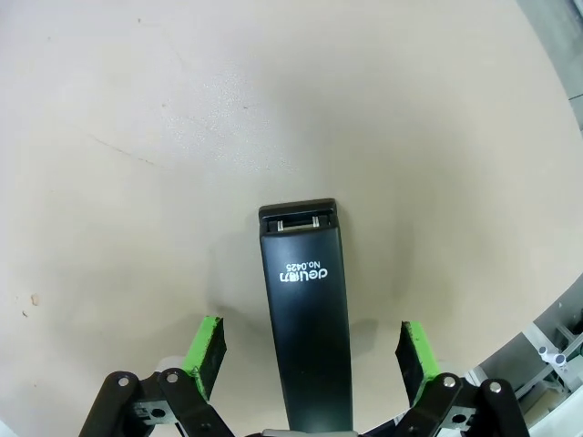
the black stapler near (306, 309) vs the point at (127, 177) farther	point at (127, 177)
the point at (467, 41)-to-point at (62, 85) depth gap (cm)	2.1
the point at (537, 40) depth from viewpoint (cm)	9.7
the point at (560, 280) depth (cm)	13.3
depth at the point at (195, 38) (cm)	11.6
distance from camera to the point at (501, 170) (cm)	12.1
